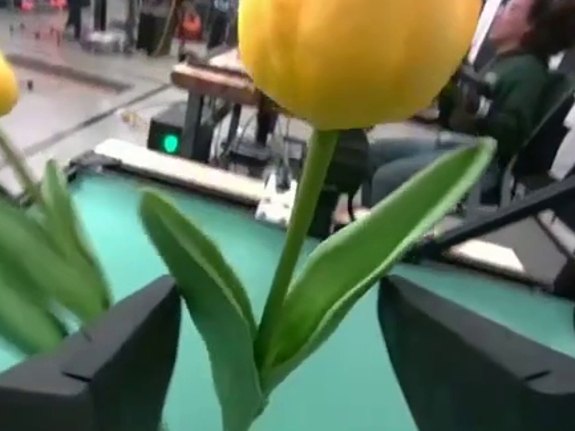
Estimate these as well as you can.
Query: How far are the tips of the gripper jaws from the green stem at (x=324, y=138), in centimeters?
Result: 4 cm in a straight line.
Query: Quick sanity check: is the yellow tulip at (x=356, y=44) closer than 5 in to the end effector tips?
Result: yes
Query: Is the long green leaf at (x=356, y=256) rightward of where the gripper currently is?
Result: yes
